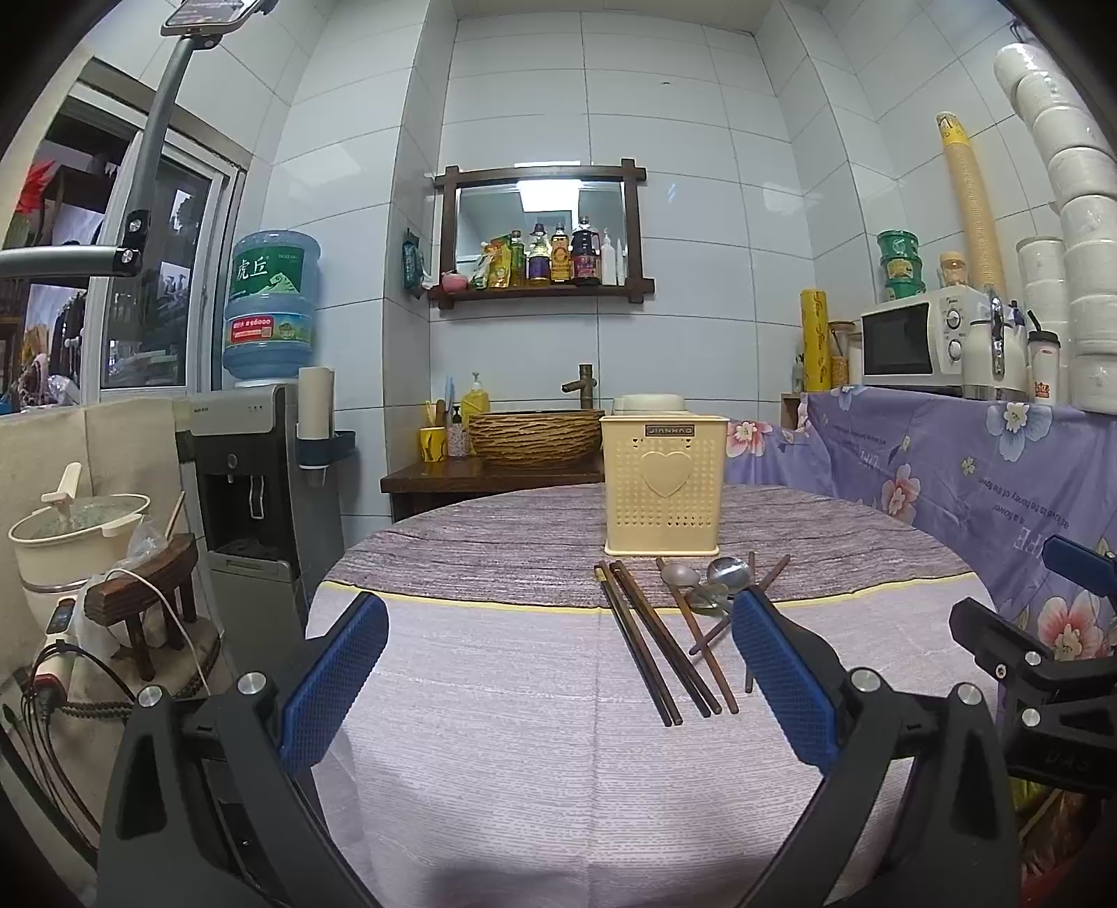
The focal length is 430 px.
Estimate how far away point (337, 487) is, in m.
1.09
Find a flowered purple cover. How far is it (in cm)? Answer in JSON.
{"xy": [870, 439], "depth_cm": 90.7}
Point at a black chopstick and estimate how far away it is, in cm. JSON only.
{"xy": [630, 632], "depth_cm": 30.9}
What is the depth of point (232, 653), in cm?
87.7
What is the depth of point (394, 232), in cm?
103.1
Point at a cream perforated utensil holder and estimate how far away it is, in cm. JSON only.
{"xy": [664, 462], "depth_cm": 45.0}
